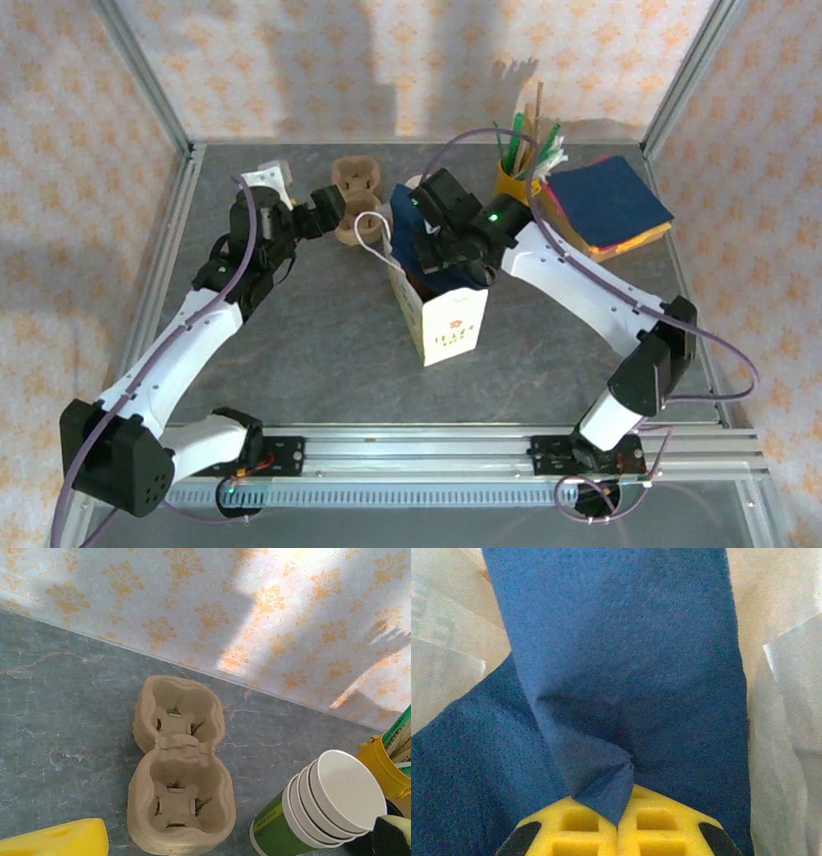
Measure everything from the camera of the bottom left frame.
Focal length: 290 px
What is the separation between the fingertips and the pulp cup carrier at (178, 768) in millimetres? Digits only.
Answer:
241
